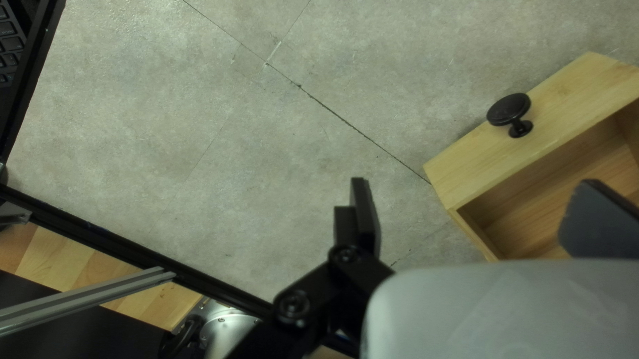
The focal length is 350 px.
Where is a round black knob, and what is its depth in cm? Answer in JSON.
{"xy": [509, 109], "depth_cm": 26.2}
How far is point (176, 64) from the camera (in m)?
0.35
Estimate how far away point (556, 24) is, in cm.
34.2
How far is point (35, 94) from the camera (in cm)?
36.1
